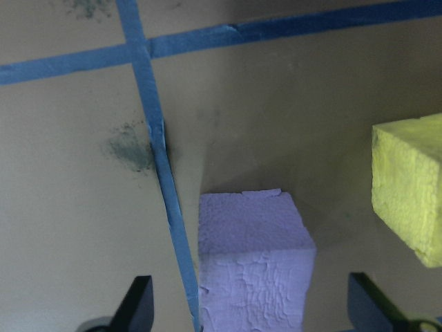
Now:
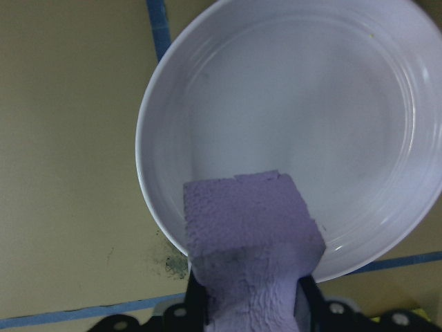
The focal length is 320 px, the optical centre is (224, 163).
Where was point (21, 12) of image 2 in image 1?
out of view
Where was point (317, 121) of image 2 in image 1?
out of view
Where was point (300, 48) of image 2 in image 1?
out of view
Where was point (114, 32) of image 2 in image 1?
out of view
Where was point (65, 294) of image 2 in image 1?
out of view
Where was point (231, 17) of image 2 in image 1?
out of view
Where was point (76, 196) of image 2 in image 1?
out of view
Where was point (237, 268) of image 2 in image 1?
moved
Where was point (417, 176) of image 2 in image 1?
out of view
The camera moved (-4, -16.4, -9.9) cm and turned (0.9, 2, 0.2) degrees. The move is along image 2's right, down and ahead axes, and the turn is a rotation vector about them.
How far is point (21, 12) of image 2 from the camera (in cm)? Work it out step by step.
In image 1: out of view, so can't triangulate
Depth by eye ≈ 17.6 cm
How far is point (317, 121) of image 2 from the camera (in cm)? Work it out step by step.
In image 1: out of view, so can't triangulate
Depth by eye ≈ 21.2 cm
